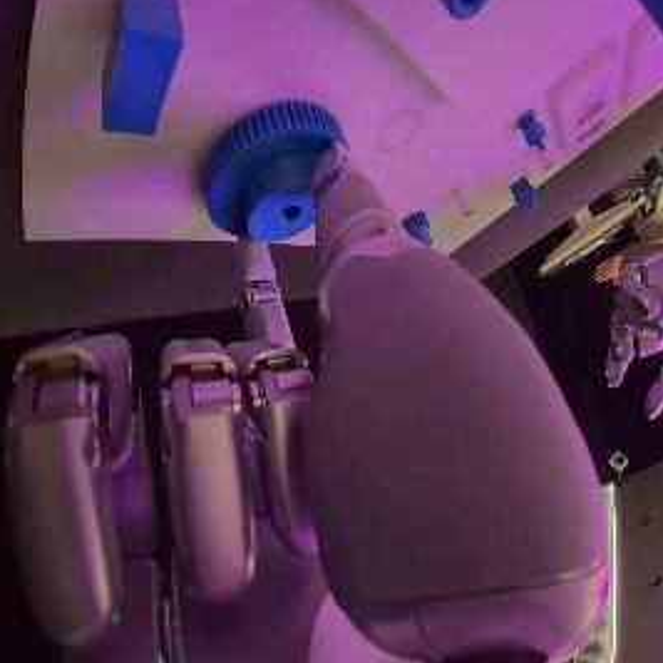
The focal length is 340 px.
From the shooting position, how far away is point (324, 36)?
8.5 cm

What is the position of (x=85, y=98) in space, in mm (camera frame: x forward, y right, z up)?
(68, -68, 50)

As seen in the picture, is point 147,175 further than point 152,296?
No

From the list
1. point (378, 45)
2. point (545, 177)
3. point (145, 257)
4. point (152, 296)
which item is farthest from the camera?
point (545, 177)

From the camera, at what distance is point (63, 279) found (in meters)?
0.13

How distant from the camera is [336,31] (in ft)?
0.28

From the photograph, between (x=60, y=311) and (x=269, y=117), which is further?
(x=60, y=311)

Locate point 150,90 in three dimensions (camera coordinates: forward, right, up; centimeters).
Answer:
(5.3, -3.6, 3.7)

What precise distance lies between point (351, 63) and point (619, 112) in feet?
0.93

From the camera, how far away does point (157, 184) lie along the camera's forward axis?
0.362ft

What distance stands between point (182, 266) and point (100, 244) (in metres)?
0.05

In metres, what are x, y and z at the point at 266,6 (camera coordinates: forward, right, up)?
(0.071, -0.017, 0.068)

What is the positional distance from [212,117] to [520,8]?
0.363ft

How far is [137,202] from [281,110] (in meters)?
0.06

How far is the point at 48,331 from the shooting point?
0.511 ft

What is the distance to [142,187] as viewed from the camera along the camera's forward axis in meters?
0.11

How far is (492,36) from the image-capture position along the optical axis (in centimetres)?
9.3

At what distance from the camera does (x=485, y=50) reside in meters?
0.10

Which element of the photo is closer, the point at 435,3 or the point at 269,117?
the point at 435,3

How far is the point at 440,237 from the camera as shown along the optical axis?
1.004 feet

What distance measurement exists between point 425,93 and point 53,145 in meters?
0.14

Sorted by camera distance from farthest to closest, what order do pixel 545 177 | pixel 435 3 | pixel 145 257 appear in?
pixel 545 177 → pixel 145 257 → pixel 435 3

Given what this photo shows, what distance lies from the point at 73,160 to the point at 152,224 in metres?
0.05
